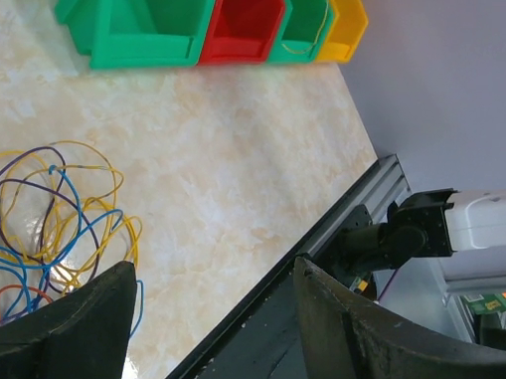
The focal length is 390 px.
sideways offset of the green bin @ (131, 24) from fingertips (millimetres): left 82
the green bin @ (131, 24) approach depth from the fingertips (millimetres): 311
forward gap from the fingertips along the tool axis to the red bin @ (249, 10) (millimetres): 404
